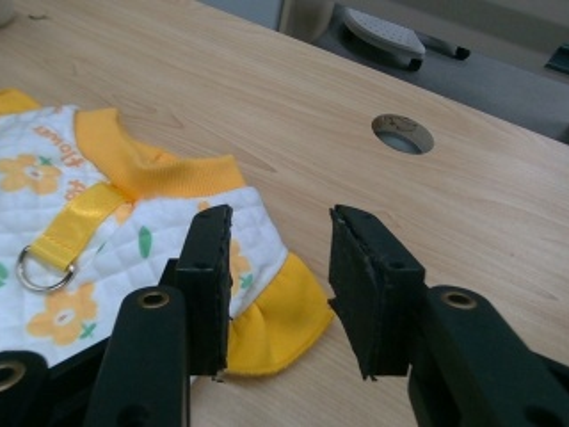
<question>How far back from the lens is the spot at pixel 415,312, in cm? Round it. Tell me briefly.</question>
<answer>8 centimeters or so.</answer>
<question>Give the 3D distance separating the spot at pixel 20,132 and the spot at pixel 176,107. Answer in cm. Round it. Tell me briefly.</question>
<answer>approx 11 centimeters</answer>
<question>how far between the spot at pixel 253,141 and the spot at pixel 411,301
Answer in cm. Round it. Answer in a sentence.</question>
<answer>They're about 20 centimeters apart.</answer>
<question>Need depth of the spot at pixel 20,132 from the camera. Answer in cm. Round it. Answer in a sentence.</question>
<answer>The depth is 19 centimeters.</answer>
<question>Depth check: is the spot at pixel 411,301 in front of the spot at pixel 265,294 from the camera's point of view? True or false?</question>
<answer>true</answer>
<question>Which sits closer to the camera, the spot at pixel 347,235 or the spot at pixel 176,107, in this frame? Tell me briefly.</question>
<answer>The spot at pixel 347,235, I think.</answer>
<question>Can you estimate how far the spot at pixel 347,235 is from the spot at pixel 265,294, in cm? Round it. Tell me briefly.</question>
<answer>Best guess: 8 centimeters.</answer>
<question>Tell me the distance between the camera and the spot at pixel 253,141. Answer in cm. Round it. Tell me briefly.</question>
<answer>Somewhere near 26 centimeters.</answer>
